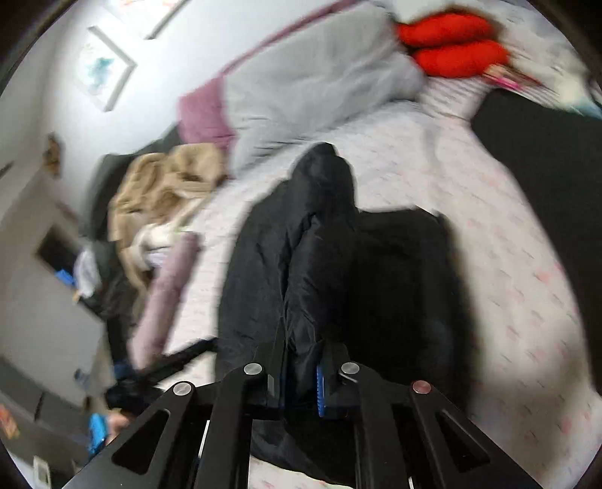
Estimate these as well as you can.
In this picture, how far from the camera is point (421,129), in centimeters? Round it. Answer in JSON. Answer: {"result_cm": 38}
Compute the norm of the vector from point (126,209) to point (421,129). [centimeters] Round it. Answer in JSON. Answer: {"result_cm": 132}
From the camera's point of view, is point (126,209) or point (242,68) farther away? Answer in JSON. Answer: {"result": "point (126,209)"}
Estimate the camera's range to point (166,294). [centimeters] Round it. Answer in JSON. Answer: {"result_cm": 58}
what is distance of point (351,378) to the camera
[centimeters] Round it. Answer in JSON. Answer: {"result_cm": 7}
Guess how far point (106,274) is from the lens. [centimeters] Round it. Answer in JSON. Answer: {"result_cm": 109}
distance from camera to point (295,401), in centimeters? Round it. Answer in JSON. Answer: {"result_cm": 8}
